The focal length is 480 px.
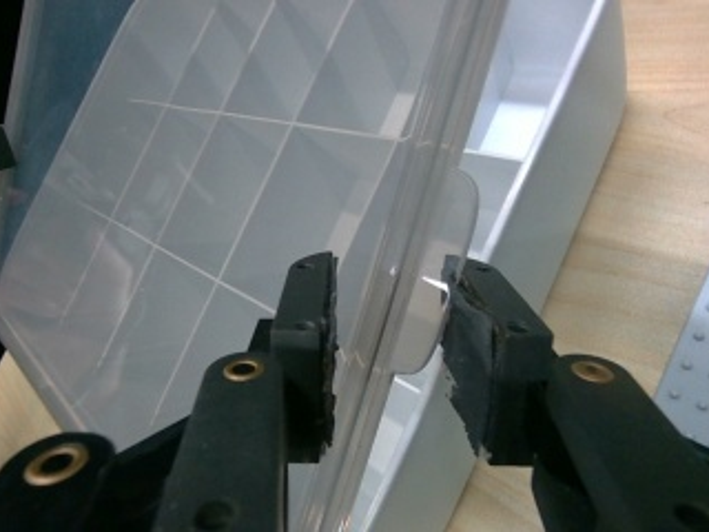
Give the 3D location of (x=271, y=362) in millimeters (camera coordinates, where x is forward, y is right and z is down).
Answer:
(74, -13, 15)

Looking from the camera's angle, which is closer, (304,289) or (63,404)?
(304,289)

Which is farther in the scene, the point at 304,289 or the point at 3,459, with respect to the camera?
the point at 3,459

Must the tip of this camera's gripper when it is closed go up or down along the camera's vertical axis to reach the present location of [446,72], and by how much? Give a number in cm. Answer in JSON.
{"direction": "up", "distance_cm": 4.2}

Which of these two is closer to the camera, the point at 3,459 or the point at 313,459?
the point at 313,459

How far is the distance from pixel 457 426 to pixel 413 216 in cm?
8.5

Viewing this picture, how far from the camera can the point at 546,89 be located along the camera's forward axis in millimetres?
213

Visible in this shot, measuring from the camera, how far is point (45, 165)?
0.296m

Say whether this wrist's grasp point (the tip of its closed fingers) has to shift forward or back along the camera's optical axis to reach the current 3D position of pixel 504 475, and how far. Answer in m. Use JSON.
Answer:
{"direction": "forward", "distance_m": 0.065}

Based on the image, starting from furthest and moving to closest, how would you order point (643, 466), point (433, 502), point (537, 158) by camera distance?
point (433, 502) > point (537, 158) > point (643, 466)

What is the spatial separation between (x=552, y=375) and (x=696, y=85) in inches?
6.90

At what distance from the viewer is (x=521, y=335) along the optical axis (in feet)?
0.231

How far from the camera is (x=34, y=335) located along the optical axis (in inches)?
10.30

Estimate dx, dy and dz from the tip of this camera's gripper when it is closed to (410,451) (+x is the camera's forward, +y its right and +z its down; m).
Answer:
(0.009, 0.007, 0.040)

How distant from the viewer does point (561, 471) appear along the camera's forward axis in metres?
0.062

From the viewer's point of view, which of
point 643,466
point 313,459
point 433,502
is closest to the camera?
point 643,466

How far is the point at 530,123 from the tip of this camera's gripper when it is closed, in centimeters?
14.2

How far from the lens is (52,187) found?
0.965 ft

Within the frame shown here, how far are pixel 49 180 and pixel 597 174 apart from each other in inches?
11.95

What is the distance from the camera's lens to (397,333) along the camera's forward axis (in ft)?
0.301

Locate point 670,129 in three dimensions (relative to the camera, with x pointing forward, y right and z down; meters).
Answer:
(0.185, 0.121, -0.052)

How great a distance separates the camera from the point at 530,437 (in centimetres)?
7.2

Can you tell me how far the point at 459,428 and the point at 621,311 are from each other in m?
0.076

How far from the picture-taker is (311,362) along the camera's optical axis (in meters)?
0.074

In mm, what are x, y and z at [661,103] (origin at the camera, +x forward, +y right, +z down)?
(190, 121, -64)

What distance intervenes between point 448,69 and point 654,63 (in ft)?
0.516

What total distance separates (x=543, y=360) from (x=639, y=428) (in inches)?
0.63
